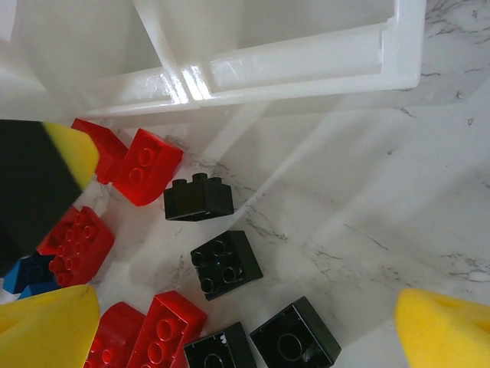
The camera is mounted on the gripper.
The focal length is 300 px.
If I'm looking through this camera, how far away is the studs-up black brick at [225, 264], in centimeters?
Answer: 17.3 centimeters, roughly.
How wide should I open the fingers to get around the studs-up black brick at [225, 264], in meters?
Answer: Around 0.035 meters across.
